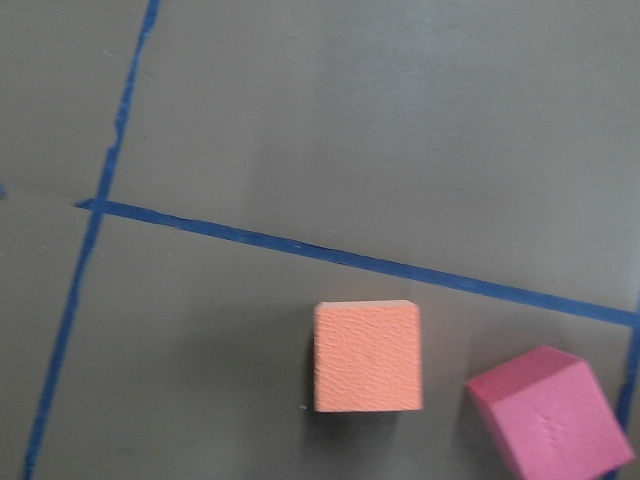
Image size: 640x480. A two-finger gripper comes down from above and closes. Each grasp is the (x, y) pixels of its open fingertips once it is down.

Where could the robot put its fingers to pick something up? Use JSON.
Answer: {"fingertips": [[302, 349], [430, 348]]}

